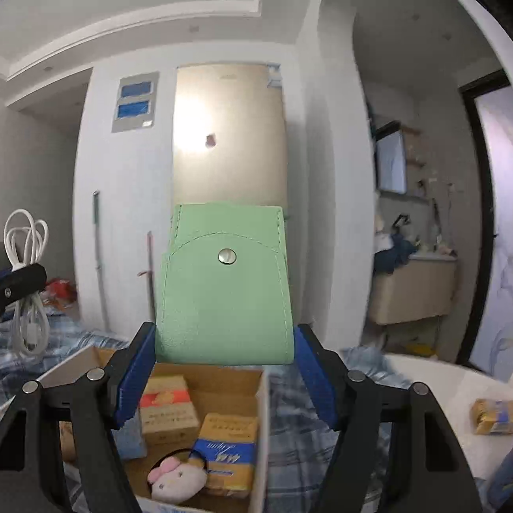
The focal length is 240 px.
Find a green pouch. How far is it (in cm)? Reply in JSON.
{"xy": [224, 292], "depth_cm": 12.4}
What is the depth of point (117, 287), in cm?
163.4
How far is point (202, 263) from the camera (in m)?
0.132
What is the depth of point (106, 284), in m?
1.634
